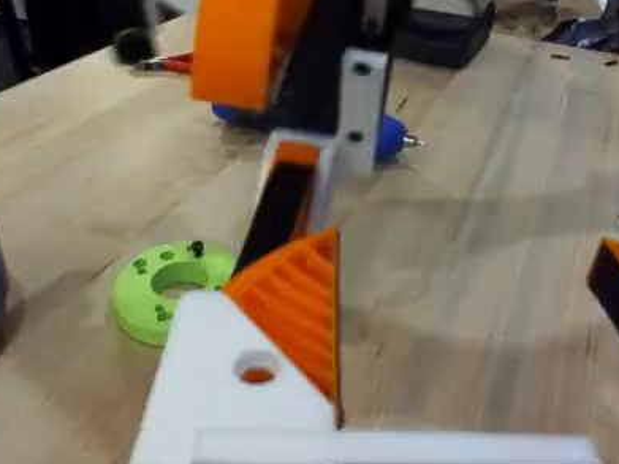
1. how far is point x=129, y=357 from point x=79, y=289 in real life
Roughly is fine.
Approx. 3 in.
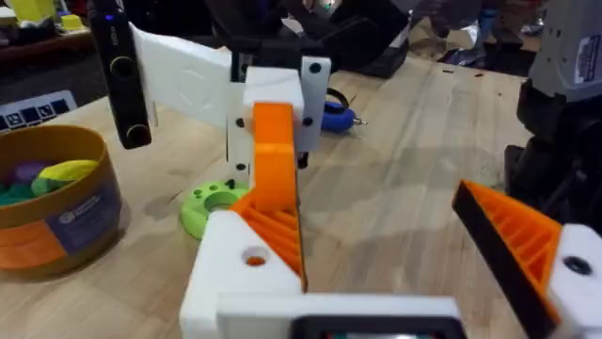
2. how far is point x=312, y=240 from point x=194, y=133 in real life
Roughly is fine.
Approx. 11 in.
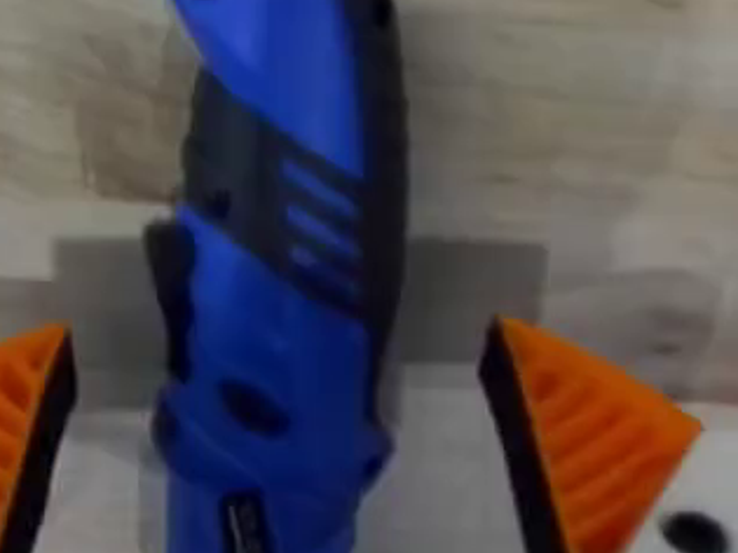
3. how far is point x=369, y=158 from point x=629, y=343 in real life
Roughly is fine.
Approx. 4 in.
